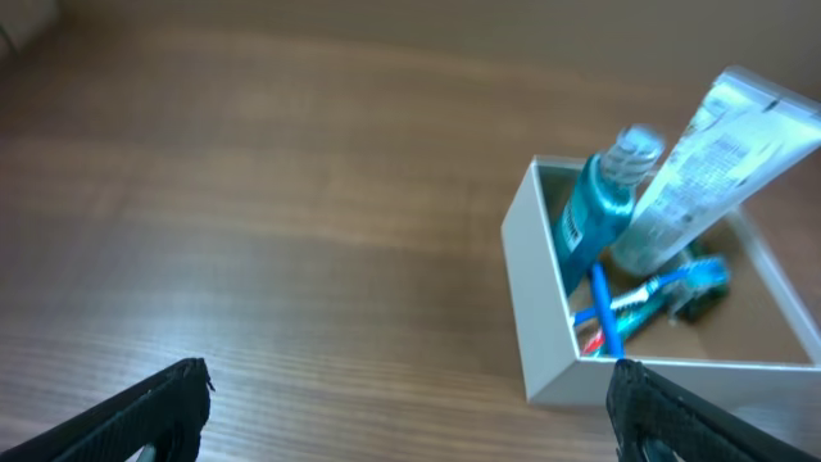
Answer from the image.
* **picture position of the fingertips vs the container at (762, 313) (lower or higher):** Lower.
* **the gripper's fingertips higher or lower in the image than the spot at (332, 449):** Higher.
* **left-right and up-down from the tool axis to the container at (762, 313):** 11.2 inches right / 5.3 inches down.
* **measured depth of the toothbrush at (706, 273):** 14.0 inches.
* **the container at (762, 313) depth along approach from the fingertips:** 7.9 inches.
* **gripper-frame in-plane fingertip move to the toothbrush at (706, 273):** 10.0 inches right / 4.6 inches down.
